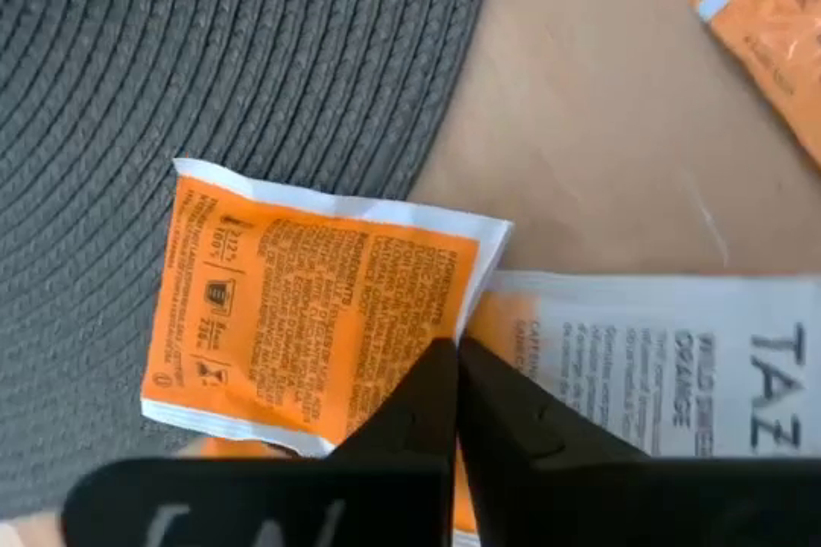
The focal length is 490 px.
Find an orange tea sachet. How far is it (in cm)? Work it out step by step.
Position in the image: (301, 310)
Opposite edges: (290, 447), (340, 201)
Size in pixels = √((340 - 290)² + (447 - 201)²) = 251 px
Physical size ≈ 5.7 cm
Distance from the camera = focal length · physical size / size in pixels = 490 · 5.7 / 251 = 11.1 cm
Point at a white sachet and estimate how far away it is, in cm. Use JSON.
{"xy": [681, 373], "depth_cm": 10.2}
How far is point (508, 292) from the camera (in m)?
0.11
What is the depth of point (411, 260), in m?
0.10
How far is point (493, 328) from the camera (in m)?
0.11
